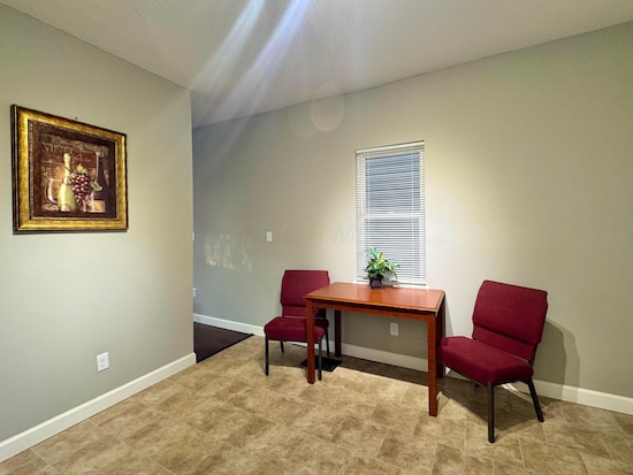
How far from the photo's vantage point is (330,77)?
282 centimetres

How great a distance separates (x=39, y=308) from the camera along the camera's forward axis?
2.02 meters

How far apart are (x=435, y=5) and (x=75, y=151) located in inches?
99.8

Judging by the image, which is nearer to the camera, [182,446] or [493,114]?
[182,446]

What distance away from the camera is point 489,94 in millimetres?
2539

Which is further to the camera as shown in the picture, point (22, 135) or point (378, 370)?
point (378, 370)

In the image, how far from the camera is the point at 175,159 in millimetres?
2875

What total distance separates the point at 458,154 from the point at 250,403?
2.59 metres

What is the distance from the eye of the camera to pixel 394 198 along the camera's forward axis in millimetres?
3029

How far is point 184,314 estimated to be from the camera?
298 cm

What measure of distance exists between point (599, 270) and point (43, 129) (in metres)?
3.86

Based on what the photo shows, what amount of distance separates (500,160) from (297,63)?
1820 millimetres

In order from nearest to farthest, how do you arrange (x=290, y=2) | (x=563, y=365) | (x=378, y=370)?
(x=290, y=2)
(x=563, y=365)
(x=378, y=370)

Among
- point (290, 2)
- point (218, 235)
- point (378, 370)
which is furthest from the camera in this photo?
point (218, 235)

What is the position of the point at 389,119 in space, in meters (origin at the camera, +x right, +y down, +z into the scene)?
(0.69, -1.11, 2.95)

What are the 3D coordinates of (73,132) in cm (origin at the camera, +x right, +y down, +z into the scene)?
(-165, -71, 214)

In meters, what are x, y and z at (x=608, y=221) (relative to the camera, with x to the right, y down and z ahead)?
(2.04, -0.11, 2.21)

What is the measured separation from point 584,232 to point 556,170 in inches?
19.2

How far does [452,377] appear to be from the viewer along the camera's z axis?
271 cm

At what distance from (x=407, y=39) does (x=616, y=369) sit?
2.75 metres

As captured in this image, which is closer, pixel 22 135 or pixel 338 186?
pixel 22 135

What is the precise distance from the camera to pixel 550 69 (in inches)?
91.7

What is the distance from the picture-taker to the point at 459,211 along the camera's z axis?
2.68 m
